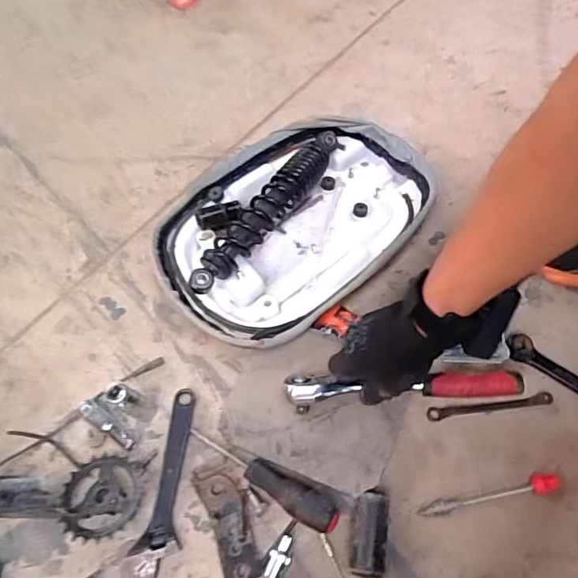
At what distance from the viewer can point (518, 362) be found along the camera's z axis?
553mm

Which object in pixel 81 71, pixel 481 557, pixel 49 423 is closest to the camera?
pixel 481 557

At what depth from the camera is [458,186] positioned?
2.262 feet

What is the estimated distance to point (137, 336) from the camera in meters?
0.648

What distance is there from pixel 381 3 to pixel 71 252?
0.690 m

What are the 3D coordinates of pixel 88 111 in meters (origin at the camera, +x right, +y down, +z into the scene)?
(-0.326, -0.291, 0.865)

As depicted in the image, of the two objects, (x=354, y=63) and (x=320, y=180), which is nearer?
(x=320, y=180)

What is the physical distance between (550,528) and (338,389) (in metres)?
0.256

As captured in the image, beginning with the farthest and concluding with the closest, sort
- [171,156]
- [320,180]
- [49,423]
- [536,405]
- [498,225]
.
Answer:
[171,156], [320,180], [49,423], [536,405], [498,225]

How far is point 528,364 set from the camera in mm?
551

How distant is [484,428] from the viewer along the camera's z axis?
21.11 inches

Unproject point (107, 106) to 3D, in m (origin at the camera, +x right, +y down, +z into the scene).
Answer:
(-0.298, -0.304, 0.872)

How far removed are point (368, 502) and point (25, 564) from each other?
35.6cm

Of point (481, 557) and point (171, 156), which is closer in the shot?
point (481, 557)

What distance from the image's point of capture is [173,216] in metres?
0.690

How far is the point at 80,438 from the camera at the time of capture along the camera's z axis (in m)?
0.589

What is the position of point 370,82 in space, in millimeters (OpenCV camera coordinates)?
(134, -334, 805)

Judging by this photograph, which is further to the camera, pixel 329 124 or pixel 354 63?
pixel 354 63

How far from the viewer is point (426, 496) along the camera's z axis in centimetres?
51.4

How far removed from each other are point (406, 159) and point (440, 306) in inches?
13.65

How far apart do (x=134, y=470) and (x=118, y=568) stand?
92mm

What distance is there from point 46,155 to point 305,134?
406mm

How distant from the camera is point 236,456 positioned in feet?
1.809
